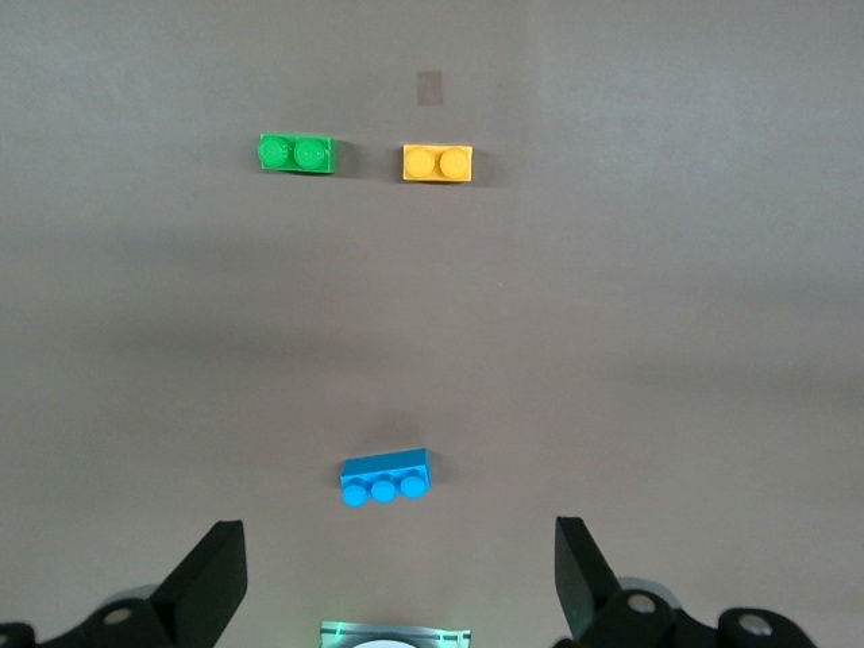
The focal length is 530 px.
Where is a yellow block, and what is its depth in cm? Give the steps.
Pixel: (427, 162)
Edges: (404, 162), (470, 164)
Apparent size = √((470 - 404)² + (164 - 162)²) = 66 px
True size ≈ 5.9 cm
Distance = focal length · true size / apparent size = 530 · 5.9 / 66 = 47.4 cm
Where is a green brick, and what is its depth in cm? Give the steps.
Pixel: (284, 151)
Edges: (258, 149), (336, 156)
Apparent size = √((336 - 258)² + (156 - 149)²) = 78 px
True size ≈ 6.8 cm
Distance = focal length · true size / apparent size = 530 · 6.8 / 78 = 46.2 cm
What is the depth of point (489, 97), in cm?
49.7
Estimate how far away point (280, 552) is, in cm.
64.3
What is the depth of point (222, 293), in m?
0.55
